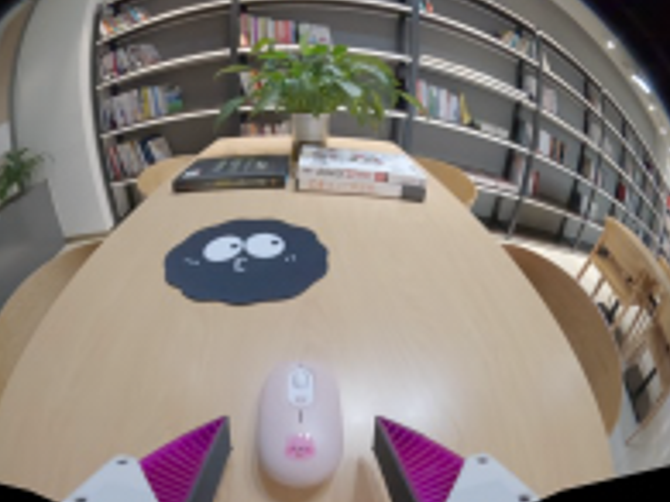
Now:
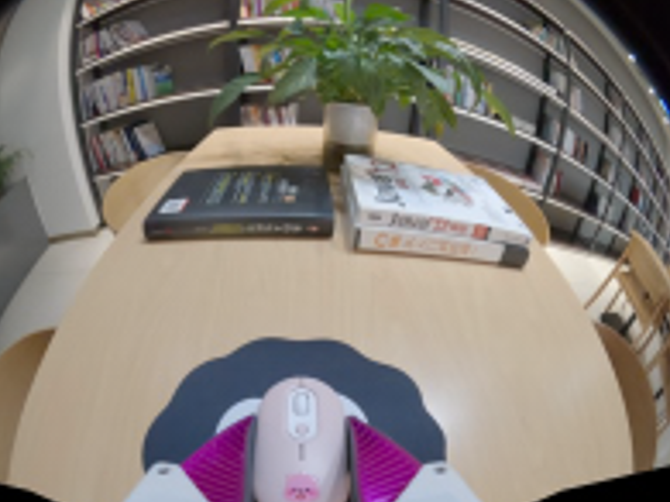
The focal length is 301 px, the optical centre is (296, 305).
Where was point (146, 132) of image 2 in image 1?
[158, 145]
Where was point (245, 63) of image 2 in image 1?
[244, 86]
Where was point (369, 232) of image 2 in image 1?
[303, 179]
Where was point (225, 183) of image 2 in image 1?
[223, 164]
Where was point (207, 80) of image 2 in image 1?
[211, 102]
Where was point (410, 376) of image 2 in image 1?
[313, 232]
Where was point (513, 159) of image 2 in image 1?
[491, 165]
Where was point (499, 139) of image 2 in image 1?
[476, 146]
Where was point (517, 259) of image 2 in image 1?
[416, 195]
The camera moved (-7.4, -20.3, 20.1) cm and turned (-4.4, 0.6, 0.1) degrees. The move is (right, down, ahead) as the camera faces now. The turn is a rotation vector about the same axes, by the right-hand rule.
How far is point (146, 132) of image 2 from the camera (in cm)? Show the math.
Same point in image 1: (158, 145)
Lens distortion: too large to triangulate
Depth ~ 158.4 cm
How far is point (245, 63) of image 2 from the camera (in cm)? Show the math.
Same point in image 1: (244, 86)
Lens distortion: too large to triangulate
Depth ~ 125.2 cm
